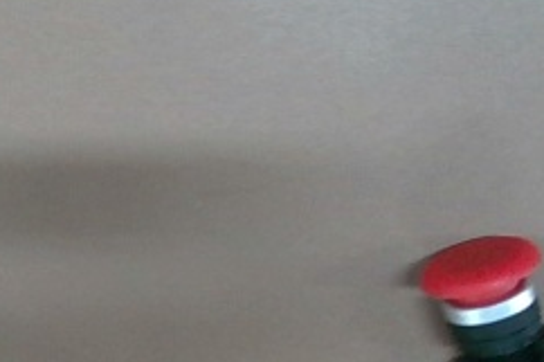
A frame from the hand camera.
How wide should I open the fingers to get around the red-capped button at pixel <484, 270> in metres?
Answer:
0.034 meters
